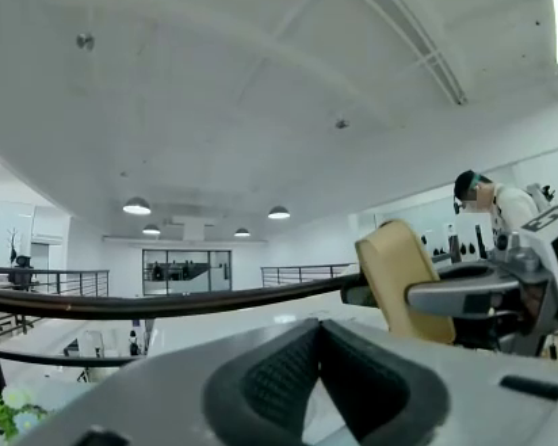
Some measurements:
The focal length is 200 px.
Q1. More than 20 ft between the camera and the spot at pixel (358, 134)? Yes or no?
A1. no

Q2. Work out how far the spot at pixel (224, 92) is from the camera's viewpoint. Answer in a sentence.
A2. The camera depth at the spot at pixel (224, 92) is 9 ft.

Q3. What's the distance between the container at (398, 279) and the spot at pixel (206, 201)? Answer in a sentence.
A3. Measured point to point, the container at (398, 279) and the spot at pixel (206, 201) are 21 ft apart.

Q4. Which is at a greater distance from the camera, the spot at pixel (206, 201) or the container at (398, 279)? Answer in a sentence.
A4. Seen from the camera, of the spot at pixel (206, 201) and the container at (398, 279) the further one is the spot at pixel (206, 201).

